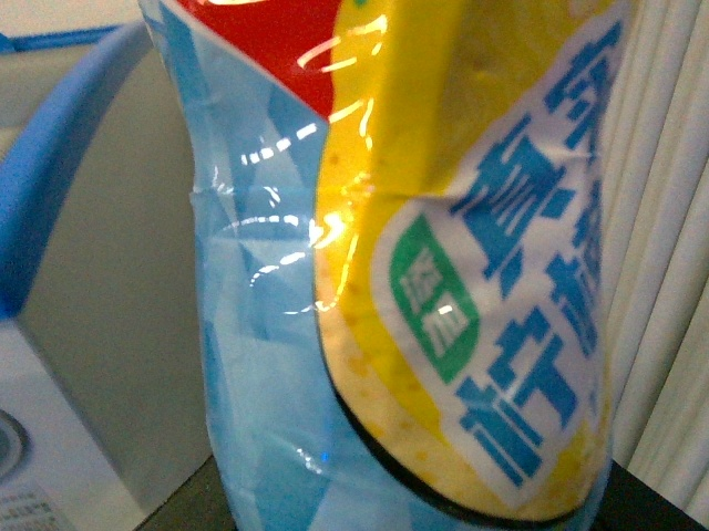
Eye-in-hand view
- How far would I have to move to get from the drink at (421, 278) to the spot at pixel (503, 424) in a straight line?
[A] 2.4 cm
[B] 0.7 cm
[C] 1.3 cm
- [A] 2.4 cm
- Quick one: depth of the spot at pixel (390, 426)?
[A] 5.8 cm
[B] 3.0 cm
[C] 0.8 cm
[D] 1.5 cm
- [A] 5.8 cm
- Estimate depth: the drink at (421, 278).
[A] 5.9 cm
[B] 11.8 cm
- [A] 5.9 cm
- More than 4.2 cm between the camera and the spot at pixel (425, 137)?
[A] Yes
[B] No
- [A] Yes
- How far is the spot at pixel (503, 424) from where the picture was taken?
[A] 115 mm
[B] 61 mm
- [B] 61 mm
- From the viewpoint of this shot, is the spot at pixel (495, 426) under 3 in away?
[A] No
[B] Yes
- [B] Yes
